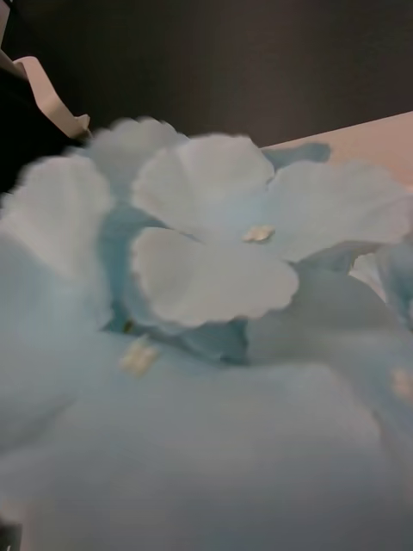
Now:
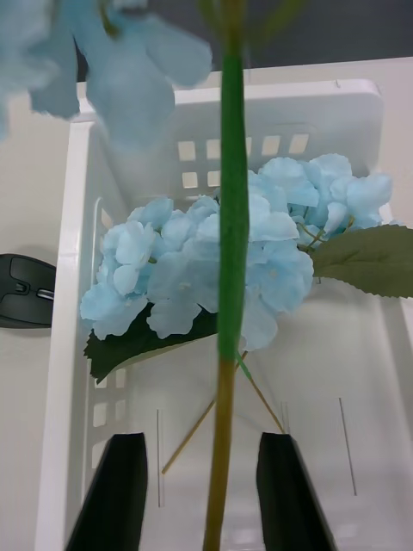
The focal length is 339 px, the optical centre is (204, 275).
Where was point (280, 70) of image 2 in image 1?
[333, 133]
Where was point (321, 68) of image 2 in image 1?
[379, 123]
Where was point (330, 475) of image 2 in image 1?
out of view
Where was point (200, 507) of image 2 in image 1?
out of view
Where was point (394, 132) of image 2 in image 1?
out of view
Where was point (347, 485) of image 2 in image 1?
out of view
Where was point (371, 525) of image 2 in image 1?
out of view
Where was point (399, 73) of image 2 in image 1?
out of view
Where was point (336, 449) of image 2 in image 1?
out of view
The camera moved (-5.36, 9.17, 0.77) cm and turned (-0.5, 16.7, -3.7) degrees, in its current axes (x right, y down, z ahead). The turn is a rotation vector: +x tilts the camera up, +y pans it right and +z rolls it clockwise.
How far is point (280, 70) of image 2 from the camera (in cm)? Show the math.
Same point in image 1: (333, 133)
Lens distortion: small
Corrected for the turn = (333, 133) rotated by (0.5, -16.7, 3.7) degrees = (237, 144)
Parallax in y = 144 - 70 = 74 px
Pixels from centre = 144 - 275 = -131 px
Depth = (focal length * move down - pixels from centre * move ahead) / parallax = (339 * 9.17 - (-131) * 0.77) / 74 = (3108.63 - (-100.87)) / 74 = 3209.5 / 74 = 43.4 cm
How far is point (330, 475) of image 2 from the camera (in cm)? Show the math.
Same point in image 1: out of view, so can't triangulate
Depth ≈ 27.4 cm
